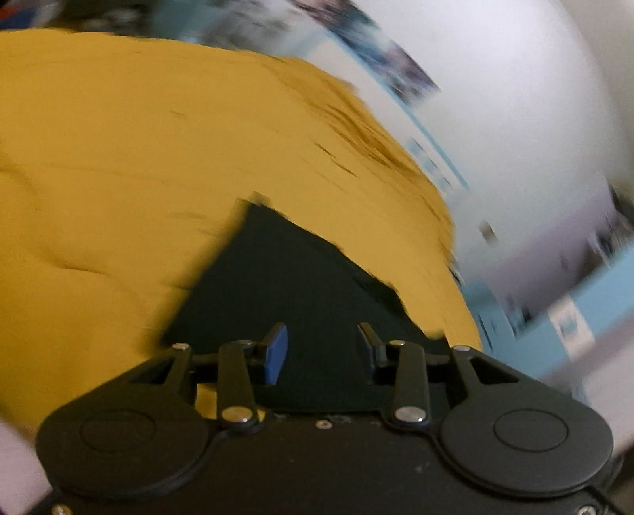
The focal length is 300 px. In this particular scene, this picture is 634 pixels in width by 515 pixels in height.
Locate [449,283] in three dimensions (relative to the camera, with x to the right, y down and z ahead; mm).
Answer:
(586, 103, 1312)

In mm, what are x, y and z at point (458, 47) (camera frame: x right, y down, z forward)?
(931, -1490, 1514)

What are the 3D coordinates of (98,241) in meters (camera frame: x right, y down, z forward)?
(-0.185, -0.017, 0.191)

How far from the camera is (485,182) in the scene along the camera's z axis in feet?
6.668

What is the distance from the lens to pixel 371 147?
5.148 feet

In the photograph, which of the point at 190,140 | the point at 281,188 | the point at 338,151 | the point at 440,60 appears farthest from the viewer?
the point at 440,60

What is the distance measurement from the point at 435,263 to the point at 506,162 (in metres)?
1.324

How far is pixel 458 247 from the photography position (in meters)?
2.369

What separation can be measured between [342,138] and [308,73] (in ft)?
1.396

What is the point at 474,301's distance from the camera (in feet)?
7.686

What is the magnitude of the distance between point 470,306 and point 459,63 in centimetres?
195.2

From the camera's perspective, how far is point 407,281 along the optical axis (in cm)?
80.3

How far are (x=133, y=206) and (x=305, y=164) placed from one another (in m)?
0.566

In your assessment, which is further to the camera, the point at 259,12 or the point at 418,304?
the point at 259,12

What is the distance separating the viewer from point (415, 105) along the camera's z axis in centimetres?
179.4

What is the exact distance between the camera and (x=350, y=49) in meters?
1.618

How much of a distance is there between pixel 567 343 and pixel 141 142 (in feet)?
7.498

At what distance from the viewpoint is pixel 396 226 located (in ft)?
3.693

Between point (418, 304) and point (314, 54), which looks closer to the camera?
point (418, 304)

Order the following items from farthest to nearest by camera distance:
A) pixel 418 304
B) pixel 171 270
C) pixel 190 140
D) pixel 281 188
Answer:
pixel 418 304 → pixel 281 188 → pixel 190 140 → pixel 171 270

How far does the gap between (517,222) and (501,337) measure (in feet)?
3.281

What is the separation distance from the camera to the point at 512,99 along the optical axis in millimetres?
1641

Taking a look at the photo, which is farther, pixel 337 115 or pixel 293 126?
pixel 337 115
